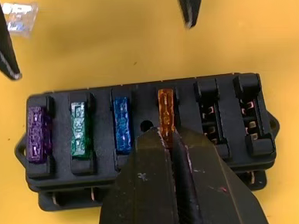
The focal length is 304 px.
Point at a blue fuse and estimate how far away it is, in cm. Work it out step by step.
Position in the image: (120, 124)
Edges: (120, 96), (124, 154)
Size in the image = sqrt((124 - 120)^2 + (154 - 96)^2) = 58 px
Physical size ≈ 2.3 cm
Distance from the camera = focal length * physical size / size in the image = 304 * 2.3 / 58 = 12.1 cm
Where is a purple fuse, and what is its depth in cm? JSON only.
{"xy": [36, 134], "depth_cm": 11.5}
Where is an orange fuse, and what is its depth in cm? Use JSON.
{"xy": [166, 107], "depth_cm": 11.1}
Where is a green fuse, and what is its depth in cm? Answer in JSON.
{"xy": [79, 131], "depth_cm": 11.5}
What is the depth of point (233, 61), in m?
0.145
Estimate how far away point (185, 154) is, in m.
0.076
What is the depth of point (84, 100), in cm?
12.1
